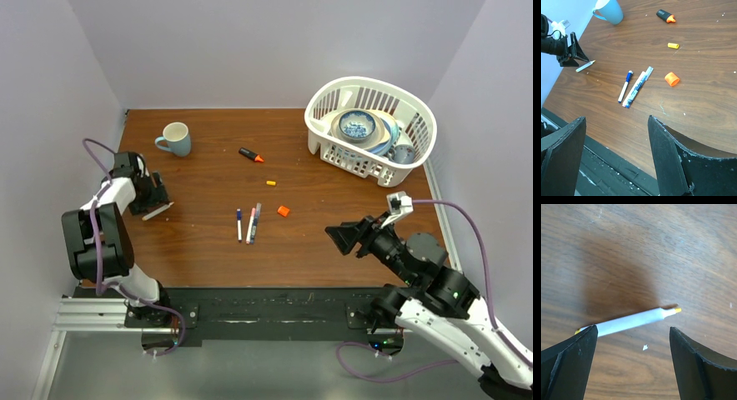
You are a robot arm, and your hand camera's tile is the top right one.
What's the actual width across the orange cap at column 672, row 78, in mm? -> 36 mm
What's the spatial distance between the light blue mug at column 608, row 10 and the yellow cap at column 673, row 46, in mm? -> 326 mm
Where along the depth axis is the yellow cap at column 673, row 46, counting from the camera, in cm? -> 46.4 cm
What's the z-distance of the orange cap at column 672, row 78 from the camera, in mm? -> 415 mm
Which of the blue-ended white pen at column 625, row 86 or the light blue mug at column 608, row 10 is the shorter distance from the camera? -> the blue-ended white pen
